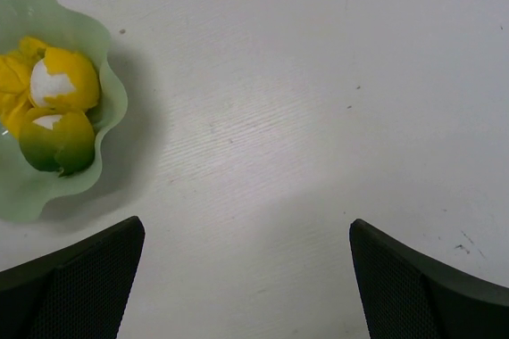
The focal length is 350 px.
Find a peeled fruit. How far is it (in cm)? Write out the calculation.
Pixel: (64, 79)
Endpoints: (63, 106), (67, 50)
Size in pixels = √((67 - 63)² + (106 - 50)²) = 56 px
True size ≈ 5.6 cm
Distance = focal length × true size / size in pixels = 350 × 5.6 / 56 = 35.0 cm
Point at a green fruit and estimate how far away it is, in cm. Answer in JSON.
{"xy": [57, 141], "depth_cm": 32.6}
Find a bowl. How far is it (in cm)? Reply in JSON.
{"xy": [1, 187], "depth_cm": 35.5}
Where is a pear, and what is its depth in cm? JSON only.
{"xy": [1, 79], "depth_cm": 34.3}
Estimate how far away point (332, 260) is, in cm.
35.0
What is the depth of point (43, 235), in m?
0.387
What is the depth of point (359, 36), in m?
0.360
